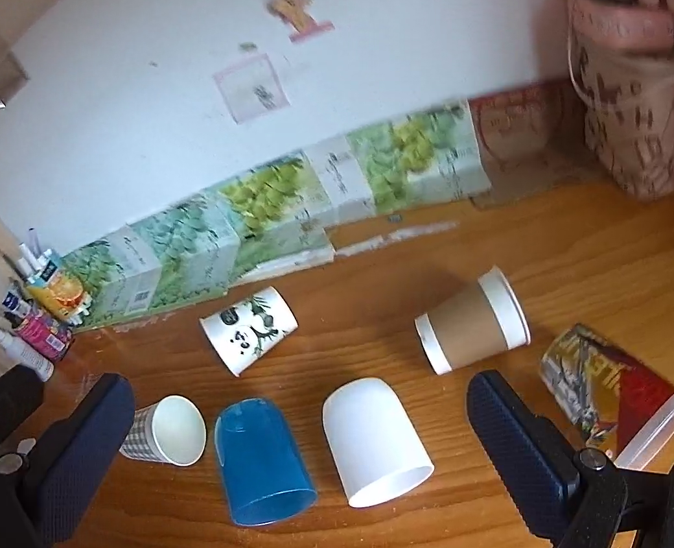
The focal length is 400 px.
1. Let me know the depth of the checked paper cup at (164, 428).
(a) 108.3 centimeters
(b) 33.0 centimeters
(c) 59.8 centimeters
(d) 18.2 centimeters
(b)
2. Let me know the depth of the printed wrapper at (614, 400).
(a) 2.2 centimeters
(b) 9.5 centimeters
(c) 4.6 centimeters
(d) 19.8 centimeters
(d)
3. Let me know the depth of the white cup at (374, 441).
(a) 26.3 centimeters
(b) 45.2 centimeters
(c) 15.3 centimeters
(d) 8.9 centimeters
(a)
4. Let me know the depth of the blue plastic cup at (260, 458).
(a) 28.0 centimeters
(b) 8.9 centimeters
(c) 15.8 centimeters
(a)
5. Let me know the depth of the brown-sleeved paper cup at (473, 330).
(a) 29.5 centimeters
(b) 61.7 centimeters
(a)
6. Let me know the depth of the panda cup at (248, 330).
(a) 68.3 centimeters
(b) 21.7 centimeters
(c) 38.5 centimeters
(c)
